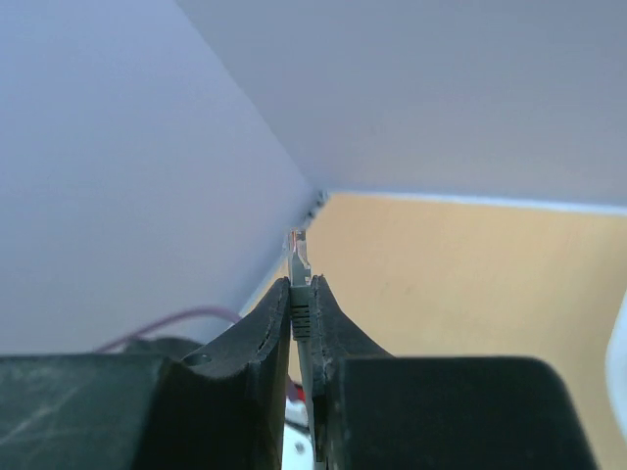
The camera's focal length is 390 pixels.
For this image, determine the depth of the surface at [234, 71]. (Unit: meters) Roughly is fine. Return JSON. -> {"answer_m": 0.60}
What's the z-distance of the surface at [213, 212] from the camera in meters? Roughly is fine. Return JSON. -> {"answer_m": 0.64}
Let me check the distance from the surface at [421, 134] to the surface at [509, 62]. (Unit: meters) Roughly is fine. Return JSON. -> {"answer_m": 0.15}
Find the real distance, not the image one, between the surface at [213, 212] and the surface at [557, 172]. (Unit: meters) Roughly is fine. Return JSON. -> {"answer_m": 0.49}
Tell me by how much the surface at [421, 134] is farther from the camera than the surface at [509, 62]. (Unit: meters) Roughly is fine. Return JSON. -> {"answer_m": 0.14}
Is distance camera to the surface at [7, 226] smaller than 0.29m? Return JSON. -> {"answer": false}
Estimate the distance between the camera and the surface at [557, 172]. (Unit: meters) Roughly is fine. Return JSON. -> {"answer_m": 0.43}
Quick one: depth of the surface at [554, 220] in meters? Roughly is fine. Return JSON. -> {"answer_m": 0.46}
